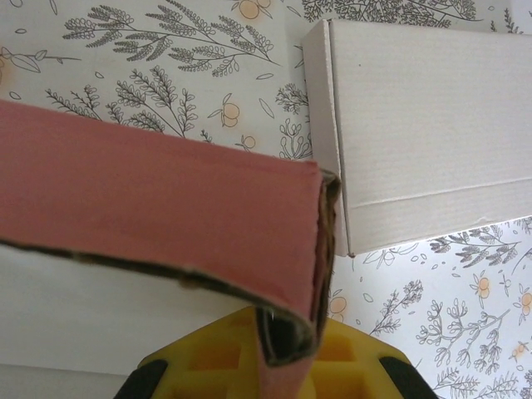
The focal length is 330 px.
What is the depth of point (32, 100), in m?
0.15
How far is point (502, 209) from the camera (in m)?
0.23
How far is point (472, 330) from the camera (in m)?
0.26
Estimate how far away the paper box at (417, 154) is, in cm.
19.8
